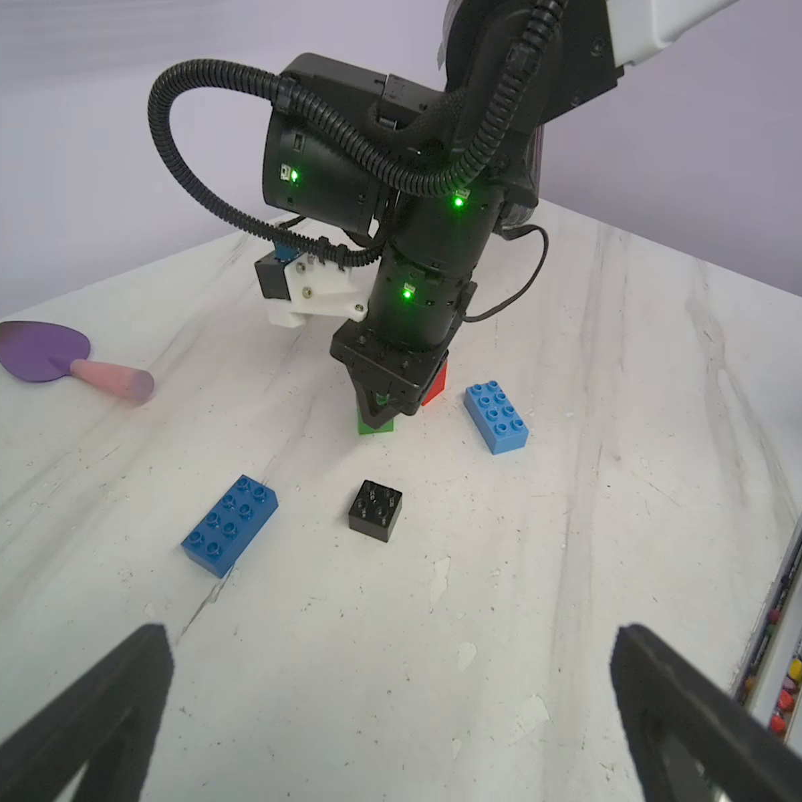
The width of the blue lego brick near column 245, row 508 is 1.4 inches.
